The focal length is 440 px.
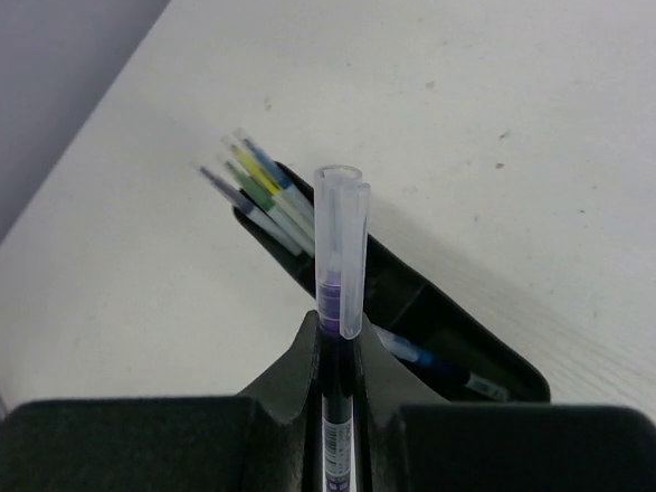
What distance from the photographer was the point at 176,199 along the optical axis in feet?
1.659

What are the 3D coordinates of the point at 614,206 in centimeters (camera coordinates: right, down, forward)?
(19.9, -2.8, 29.6)

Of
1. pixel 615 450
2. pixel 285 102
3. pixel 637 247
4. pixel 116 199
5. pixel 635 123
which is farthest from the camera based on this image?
pixel 116 199

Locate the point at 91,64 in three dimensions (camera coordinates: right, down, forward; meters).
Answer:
(-0.348, -0.267, 0.661)

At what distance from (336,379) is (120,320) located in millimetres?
428

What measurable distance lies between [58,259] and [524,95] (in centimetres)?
56.6

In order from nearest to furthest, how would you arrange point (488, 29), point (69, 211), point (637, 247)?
point (637, 247) → point (488, 29) → point (69, 211)

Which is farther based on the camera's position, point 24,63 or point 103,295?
point 24,63

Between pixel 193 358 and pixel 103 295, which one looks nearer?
pixel 193 358

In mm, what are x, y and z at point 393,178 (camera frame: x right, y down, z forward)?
(58, -59, 385)

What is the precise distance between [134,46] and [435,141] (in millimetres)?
544

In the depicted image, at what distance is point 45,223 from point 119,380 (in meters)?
0.291

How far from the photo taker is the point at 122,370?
0.453 m

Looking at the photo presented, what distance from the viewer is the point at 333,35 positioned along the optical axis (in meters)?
0.481

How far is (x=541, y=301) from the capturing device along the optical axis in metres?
0.297

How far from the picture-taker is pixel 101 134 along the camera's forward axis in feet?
2.046

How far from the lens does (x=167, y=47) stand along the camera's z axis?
0.623m

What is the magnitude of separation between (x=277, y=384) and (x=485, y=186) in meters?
0.301

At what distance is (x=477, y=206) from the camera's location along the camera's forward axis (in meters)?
0.341

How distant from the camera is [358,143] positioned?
0.415m

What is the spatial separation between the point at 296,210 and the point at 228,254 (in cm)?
14.5

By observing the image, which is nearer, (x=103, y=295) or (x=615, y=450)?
(x=615, y=450)

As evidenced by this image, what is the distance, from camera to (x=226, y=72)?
543mm
